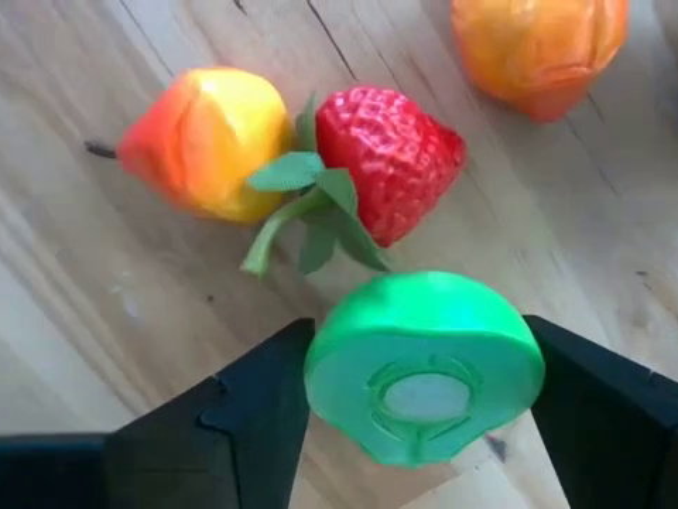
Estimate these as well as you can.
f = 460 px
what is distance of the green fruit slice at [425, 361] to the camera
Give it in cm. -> 8.5 cm
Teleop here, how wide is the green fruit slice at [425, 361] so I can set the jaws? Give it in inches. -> 1.7 in
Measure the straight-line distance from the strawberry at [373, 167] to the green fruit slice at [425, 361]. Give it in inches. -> 1.4 in
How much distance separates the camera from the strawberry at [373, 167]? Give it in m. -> 0.081 m
